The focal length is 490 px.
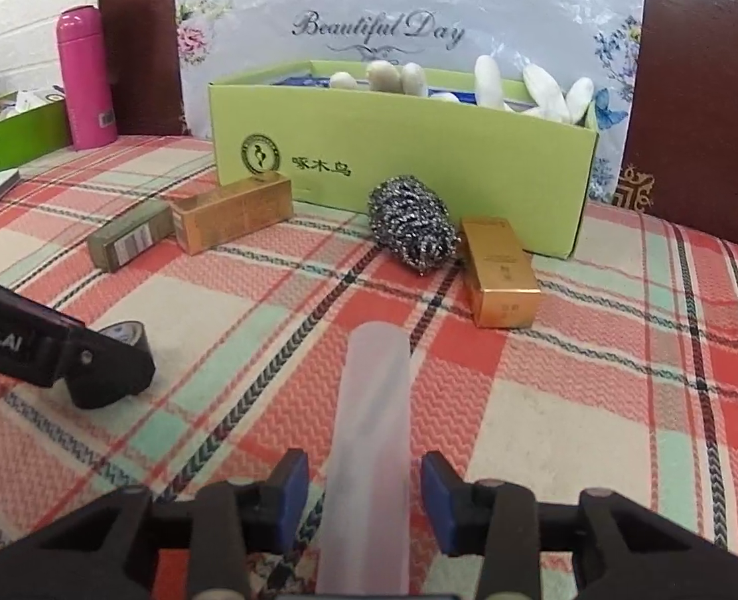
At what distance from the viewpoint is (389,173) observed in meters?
0.322

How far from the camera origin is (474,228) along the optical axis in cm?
28.8

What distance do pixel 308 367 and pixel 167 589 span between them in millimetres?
118

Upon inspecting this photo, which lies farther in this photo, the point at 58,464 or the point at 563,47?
the point at 563,47

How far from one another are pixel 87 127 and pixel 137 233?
1.232ft

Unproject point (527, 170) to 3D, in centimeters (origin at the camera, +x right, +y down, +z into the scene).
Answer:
(9.6, -8.0, 28.1)

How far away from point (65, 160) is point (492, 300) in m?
0.518

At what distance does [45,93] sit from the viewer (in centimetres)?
56.9

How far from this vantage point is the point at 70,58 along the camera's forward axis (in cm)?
48.4

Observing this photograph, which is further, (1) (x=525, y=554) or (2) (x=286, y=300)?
(2) (x=286, y=300)

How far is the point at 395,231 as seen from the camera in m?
0.279

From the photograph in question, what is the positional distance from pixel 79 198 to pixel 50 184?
0.082 metres

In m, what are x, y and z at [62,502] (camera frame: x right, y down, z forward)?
(-0.114, 0.073, 0.145)

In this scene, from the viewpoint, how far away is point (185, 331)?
23.5 cm

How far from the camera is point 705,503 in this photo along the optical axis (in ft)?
0.510

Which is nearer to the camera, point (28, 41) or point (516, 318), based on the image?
point (516, 318)

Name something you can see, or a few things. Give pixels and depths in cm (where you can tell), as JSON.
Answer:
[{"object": "pink bottle", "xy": [84, 77], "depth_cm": 50.7}, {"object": "frosted plastic case", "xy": [370, 450]}]

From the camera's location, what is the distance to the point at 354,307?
0.254 meters
